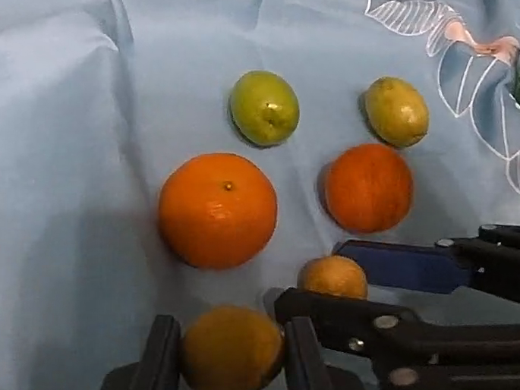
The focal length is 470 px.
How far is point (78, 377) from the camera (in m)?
0.147
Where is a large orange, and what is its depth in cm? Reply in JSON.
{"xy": [218, 209], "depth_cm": 16.3}
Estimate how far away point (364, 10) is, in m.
0.312
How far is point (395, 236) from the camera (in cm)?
22.5
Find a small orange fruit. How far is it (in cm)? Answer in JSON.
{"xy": [230, 354], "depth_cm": 10.7}
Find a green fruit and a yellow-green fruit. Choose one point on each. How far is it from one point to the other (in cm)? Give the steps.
Green fruit: pixel (265, 106), depth ≈ 21.7 cm
Yellow-green fruit: pixel (395, 111), depth ≈ 24.9 cm
Offset across the image ≈ 7.7 cm
Depth offset = 24.9 - 21.7 = 3.2 cm
Straight-line distance = √(offset across the image² + depth offset²) = √(7.7² + 3.2²) = 8.3 cm
